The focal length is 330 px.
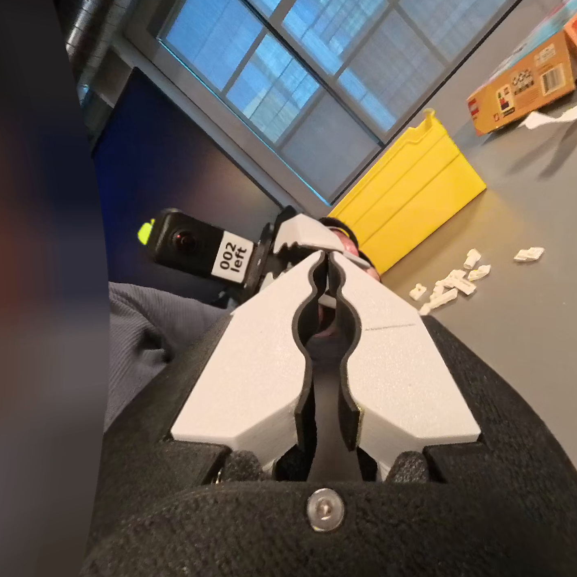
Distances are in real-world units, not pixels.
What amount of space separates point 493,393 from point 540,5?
345.8cm

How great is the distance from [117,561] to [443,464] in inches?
2.07

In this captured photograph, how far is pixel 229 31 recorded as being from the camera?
277.4cm

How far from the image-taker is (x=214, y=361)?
8.5 cm

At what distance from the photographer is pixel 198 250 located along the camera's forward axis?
27.4 cm

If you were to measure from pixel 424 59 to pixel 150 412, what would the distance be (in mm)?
3275

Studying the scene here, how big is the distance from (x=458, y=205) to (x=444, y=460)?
1.199ft

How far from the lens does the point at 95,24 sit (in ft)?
7.664

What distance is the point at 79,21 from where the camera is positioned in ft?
7.451

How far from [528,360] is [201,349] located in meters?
0.150

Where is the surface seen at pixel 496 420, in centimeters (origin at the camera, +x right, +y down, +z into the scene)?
(4.3, 2.7, 6.3)

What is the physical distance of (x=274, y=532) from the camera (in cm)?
4.9

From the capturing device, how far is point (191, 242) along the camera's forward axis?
27.0cm

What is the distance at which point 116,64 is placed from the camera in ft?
9.017

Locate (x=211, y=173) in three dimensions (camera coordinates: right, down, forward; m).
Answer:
(-0.371, -0.577, 1.685)

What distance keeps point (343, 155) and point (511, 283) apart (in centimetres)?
300.1

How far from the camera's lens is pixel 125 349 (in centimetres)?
36.9

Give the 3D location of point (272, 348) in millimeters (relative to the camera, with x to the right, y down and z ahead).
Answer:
(-4, 16, 87)
